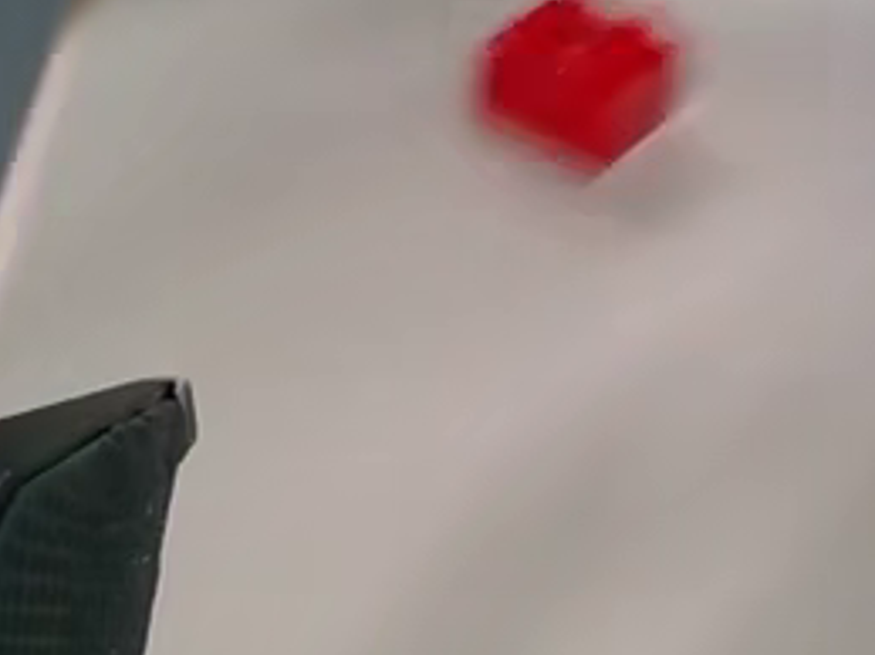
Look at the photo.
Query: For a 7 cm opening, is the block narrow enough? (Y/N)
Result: Y
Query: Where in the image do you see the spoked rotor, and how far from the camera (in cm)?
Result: I don't see the spoked rotor anywhere in the frame.
